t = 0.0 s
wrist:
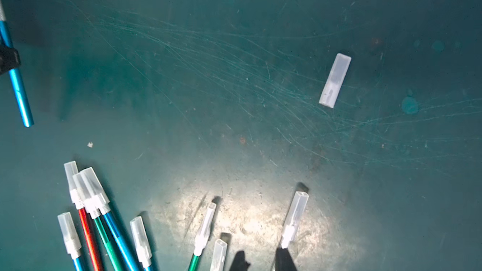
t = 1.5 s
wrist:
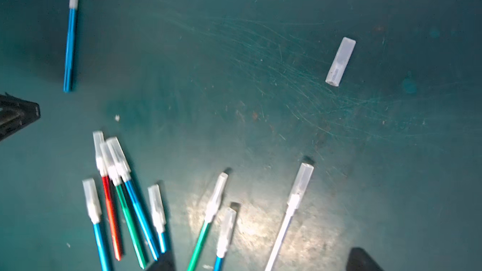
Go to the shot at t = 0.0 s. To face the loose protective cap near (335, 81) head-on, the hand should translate 6.3 cm right and 3.3 cm up.
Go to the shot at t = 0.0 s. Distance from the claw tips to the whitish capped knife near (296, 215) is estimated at 12.7 cm.
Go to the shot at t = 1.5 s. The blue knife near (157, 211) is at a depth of 26.7 cm.
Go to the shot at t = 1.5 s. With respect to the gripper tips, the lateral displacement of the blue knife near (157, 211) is 11.0 cm left.
